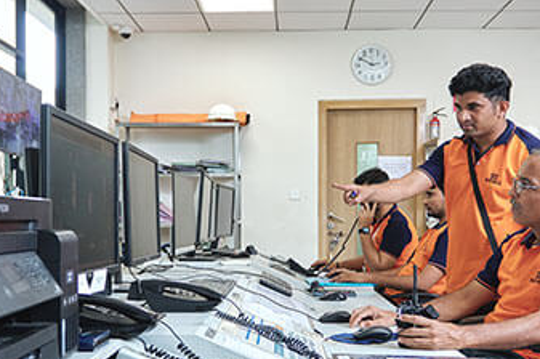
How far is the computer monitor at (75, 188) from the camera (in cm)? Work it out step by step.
Endpoints: (80, 119), (83, 271)
Physical size ≈ 32.5 cm
Size in the image = sqrt((83 - 80)^2 + (271 - 119)^2) = 152 px
Focal length ≈ 670 px
Distance from the camera = focal length * physical size / size in the image = 670 * 32.5 / 152 = 143.3 cm
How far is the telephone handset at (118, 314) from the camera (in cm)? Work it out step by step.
Endpoints: (77, 304), (157, 322)
Physical size ≈ 14.8 cm
Size in the image = sqrt((157 - 77)^2 + (322 - 304)^2) = 82 px
Distance from the camera = focal length * physical size / size in the image = 670 * 14.8 / 82 = 120.9 cm
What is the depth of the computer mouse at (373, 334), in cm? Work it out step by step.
Endpoints: (351, 335), (395, 335)
Physical size ≈ 11.3 cm
Size in the image = 395 - 351 = 44 px
Distance from the camera = focal length * physical size / size in the image = 670 * 11.3 / 44 = 172.1 cm
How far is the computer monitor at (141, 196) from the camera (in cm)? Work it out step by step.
Endpoints: (134, 144), (136, 266)
Physical size ≈ 39.4 cm
Size in the image = sqrt((136 - 134)^2 + (266 - 144)^2) = 122 px
Distance from the camera = focal length * physical size / size in the image = 670 * 39.4 / 122 = 216.4 cm
